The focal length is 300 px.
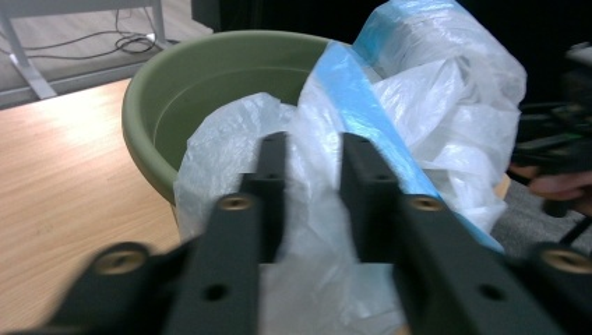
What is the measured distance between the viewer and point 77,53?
1.749 meters

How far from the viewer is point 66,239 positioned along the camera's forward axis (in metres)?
0.299

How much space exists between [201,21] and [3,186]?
1.987 metres

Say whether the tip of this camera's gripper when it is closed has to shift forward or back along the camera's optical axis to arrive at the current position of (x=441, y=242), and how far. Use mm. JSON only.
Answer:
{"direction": "back", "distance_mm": 47}

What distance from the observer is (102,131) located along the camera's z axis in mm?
422

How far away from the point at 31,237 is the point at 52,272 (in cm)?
5.1

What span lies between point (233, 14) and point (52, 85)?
39.67 inches

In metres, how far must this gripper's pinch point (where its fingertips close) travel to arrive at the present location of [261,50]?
0.183

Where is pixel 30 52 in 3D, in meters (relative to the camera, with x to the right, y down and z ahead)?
(-1.476, -0.640, 1.671)

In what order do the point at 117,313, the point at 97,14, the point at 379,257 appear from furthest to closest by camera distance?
the point at 97,14
the point at 379,257
the point at 117,313

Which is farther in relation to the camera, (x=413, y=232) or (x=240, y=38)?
(x=240, y=38)

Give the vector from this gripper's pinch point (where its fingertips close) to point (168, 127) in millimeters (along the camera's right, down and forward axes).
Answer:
(-92, -23, 100)

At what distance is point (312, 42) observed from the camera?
26.8cm

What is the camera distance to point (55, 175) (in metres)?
0.354

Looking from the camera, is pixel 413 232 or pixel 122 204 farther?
pixel 122 204

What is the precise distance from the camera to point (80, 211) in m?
0.325

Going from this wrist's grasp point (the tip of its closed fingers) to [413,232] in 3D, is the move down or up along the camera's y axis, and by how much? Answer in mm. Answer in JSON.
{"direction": "down", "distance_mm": 19}

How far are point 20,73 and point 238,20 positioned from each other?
3.729ft

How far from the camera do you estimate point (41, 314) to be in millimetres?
250

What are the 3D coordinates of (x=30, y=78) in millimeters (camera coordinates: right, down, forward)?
(-1272, -425, 1439)

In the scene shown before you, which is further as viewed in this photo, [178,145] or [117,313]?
[178,145]

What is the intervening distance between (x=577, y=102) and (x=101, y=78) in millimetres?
1912

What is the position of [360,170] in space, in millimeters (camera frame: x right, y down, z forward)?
(18, 1, 84)

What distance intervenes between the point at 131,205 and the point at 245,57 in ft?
0.704

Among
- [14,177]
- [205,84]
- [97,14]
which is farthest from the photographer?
[97,14]

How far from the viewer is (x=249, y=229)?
0.066 m

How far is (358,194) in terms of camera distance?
0.278ft
